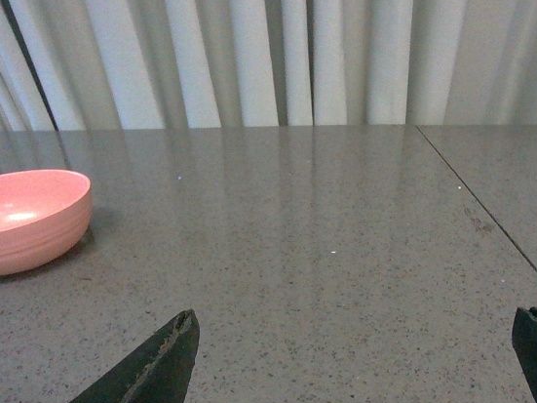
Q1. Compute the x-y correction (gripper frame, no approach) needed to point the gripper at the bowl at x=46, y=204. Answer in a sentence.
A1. To line the gripper up with the bowl at x=46, y=204 in its own frame, it should move 10.9 in left and 4.0 in down.

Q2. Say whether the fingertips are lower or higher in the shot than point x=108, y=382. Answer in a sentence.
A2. The fingertips are higher in the shot.

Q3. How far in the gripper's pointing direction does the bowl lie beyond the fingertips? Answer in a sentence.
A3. The forward distance from the fingertips along the gripper's axis to the bowl is 10.8 in.

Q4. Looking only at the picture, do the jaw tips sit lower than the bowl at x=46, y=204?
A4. Yes.

